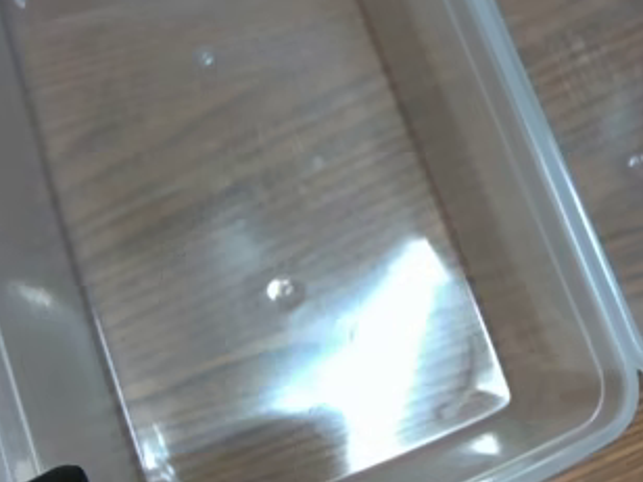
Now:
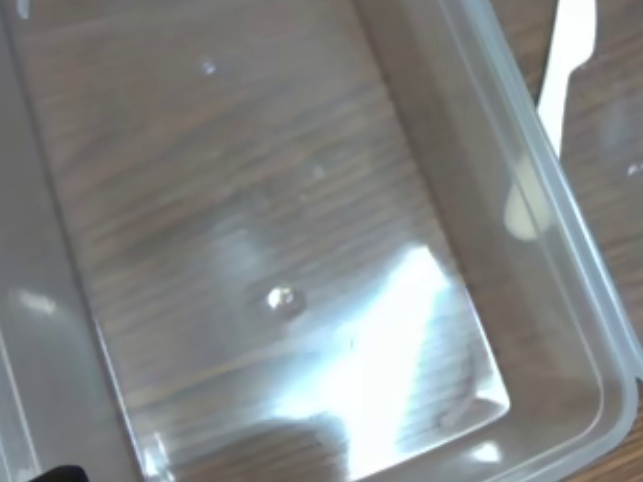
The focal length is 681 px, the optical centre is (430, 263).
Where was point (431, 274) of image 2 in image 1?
[431, 266]
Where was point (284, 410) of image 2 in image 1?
[284, 401]
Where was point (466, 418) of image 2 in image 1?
[466, 410]
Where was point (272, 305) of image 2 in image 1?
[271, 297]
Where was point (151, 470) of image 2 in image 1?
[150, 462]
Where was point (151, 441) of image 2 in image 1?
[150, 433]
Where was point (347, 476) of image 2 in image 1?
[346, 468]
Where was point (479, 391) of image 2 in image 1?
[479, 383]
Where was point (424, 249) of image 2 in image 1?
[425, 241]
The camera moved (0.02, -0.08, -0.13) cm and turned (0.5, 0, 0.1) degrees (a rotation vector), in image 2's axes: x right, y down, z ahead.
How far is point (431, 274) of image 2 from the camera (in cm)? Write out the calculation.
Same point in image 1: (431, 266)
Lens distortion: small
With the camera's turn undone = (431, 266) rotated by (-0.5, 0, -0.1) degrees = (431, 272)
Disparity in y = 272 - 274 = -2 px, too small to triangulate
Depth: about 31.9 cm
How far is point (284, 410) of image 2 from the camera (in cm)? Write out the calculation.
Same point in image 1: (284, 401)
Lens distortion: small
With the camera's turn undone = (284, 401) rotated by (-0.5, 0, -0.1) degrees = (284, 407)
Disparity in y = 407 - 410 = -3 px, too small to triangulate
Depth: about 29.4 cm
